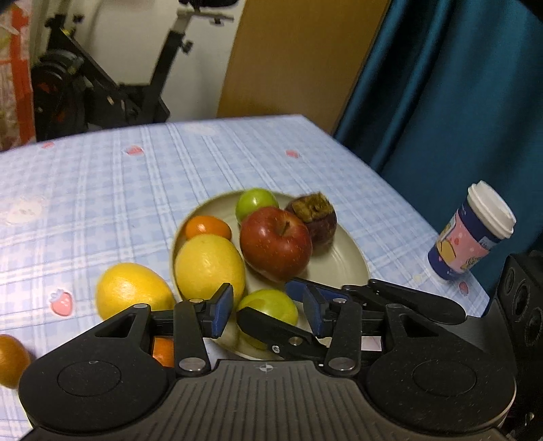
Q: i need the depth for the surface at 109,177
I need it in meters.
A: 0.264 meters from the camera.
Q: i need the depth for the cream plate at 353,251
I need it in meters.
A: 0.256 meters from the camera.
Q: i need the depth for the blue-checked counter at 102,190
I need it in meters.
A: 0.247 meters from the camera.
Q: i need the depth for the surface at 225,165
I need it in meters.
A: 0.346 meters from the camera.
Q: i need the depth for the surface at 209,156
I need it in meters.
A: 0.352 meters from the camera.
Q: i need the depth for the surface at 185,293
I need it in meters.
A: 0.165 meters from the camera.
